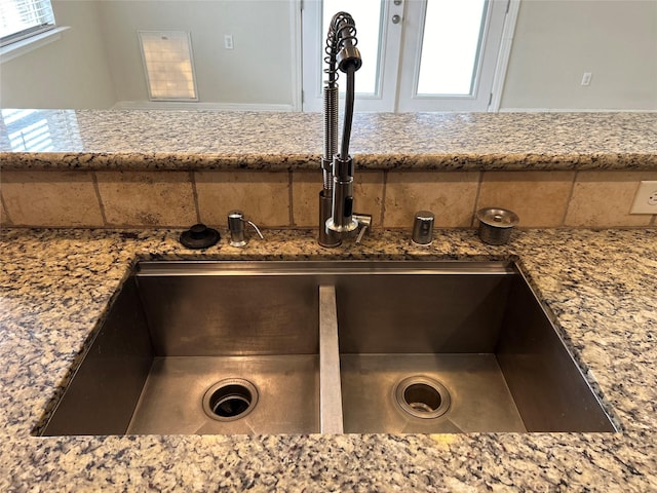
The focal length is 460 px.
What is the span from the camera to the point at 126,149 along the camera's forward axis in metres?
0.91

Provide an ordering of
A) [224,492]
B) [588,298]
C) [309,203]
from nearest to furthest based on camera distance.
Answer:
[224,492] < [588,298] < [309,203]

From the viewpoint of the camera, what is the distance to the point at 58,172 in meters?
0.92

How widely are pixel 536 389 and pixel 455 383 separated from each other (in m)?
0.17

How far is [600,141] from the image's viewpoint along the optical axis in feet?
3.22

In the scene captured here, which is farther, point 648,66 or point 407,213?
point 648,66

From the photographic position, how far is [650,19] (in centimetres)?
379

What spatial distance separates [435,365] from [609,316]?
0.37m

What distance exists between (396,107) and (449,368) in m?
3.51

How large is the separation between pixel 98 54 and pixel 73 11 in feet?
1.42

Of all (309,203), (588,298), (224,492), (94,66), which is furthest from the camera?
(94,66)

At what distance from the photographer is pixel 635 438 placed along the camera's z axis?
1.90 feet

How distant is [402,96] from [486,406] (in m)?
3.60

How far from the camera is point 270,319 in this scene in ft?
3.20

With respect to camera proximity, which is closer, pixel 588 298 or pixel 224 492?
pixel 224 492

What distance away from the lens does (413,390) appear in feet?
3.19

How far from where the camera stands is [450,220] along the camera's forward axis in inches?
39.1

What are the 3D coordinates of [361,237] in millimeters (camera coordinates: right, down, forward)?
(69, -18, 959)

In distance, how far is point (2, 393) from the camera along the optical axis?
0.62 m

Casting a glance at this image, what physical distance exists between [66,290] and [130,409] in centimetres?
25

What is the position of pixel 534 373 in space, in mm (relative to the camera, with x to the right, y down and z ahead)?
(378, 233, 854)

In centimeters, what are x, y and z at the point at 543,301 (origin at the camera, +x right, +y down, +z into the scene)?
(38, 10, 81)

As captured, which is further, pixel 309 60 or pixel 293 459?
pixel 309 60
